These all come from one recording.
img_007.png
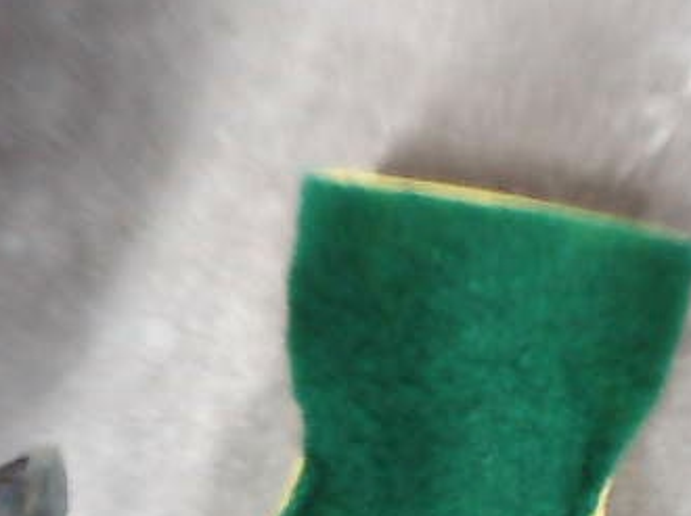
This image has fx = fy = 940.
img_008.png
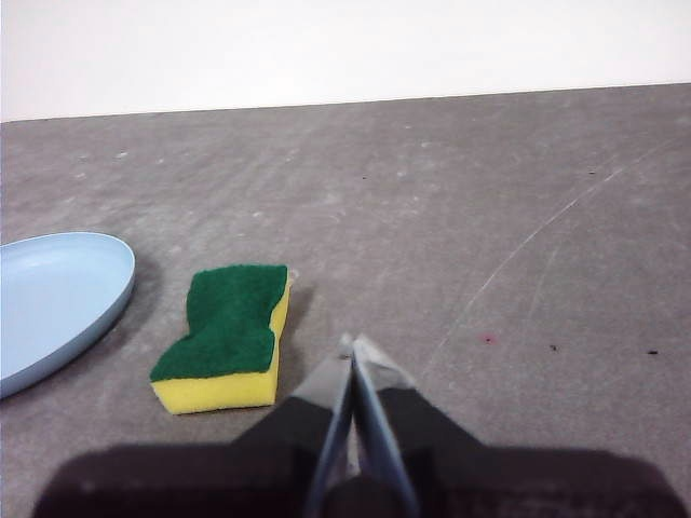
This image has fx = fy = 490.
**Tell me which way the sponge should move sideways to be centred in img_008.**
right

